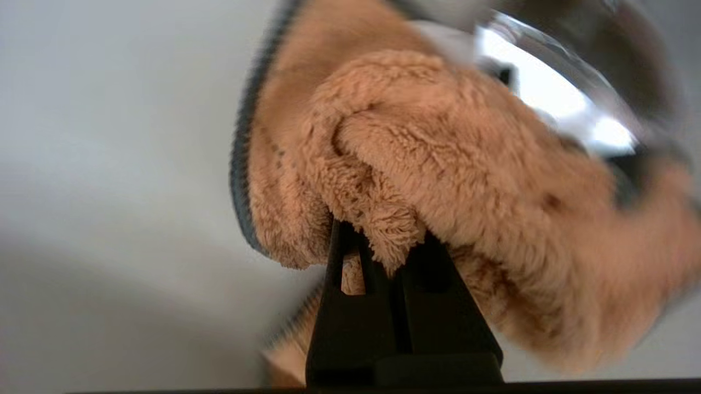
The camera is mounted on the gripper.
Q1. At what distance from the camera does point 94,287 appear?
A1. ~6 in

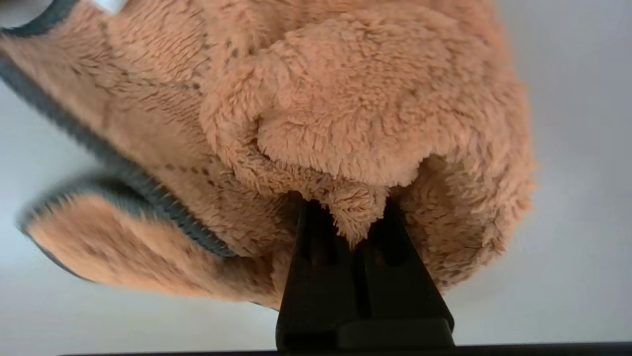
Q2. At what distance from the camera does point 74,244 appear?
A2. ~6 in

